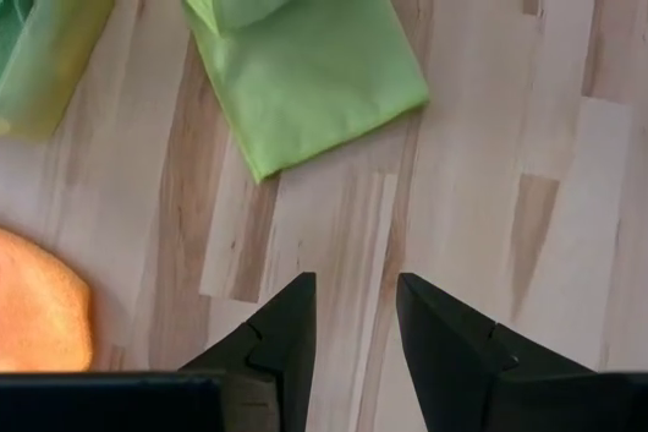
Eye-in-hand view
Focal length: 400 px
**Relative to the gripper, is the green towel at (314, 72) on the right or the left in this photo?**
Left

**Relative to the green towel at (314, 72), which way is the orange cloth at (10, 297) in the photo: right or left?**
Left

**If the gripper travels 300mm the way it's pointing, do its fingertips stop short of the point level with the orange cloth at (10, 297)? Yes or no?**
No

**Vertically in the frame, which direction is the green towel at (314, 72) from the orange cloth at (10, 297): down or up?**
Up

